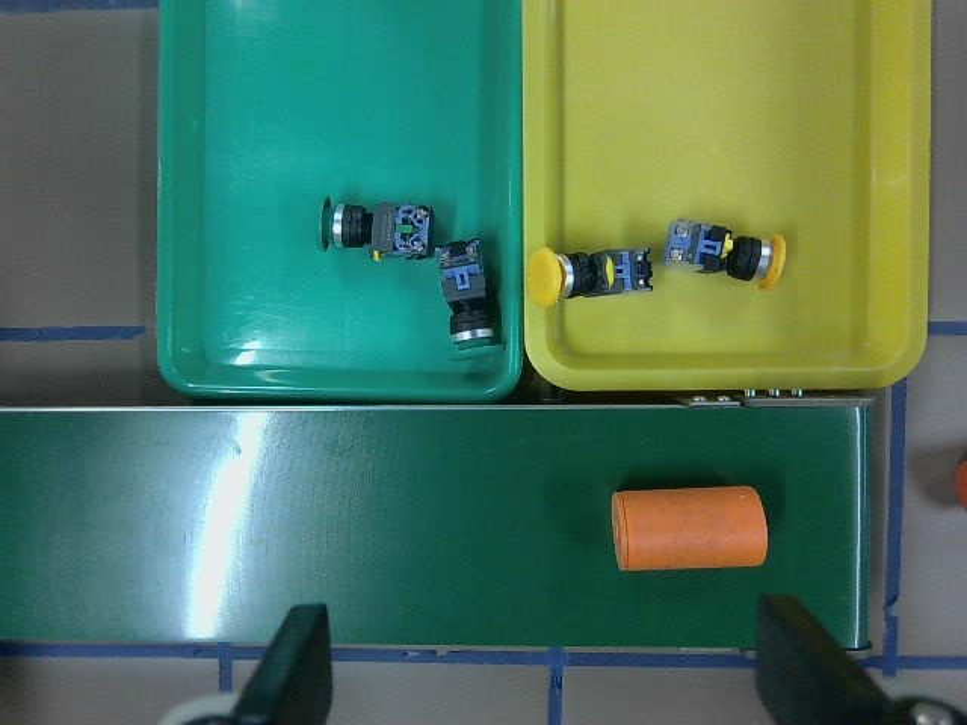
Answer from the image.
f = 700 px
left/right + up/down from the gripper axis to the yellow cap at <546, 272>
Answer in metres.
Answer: Shift 0.025 metres right and 0.083 metres up.
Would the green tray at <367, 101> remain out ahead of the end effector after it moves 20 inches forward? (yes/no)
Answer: No.
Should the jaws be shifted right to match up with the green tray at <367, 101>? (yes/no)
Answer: No.
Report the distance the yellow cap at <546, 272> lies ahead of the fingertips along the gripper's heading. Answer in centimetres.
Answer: 29.3 centimetres along the approach axis.
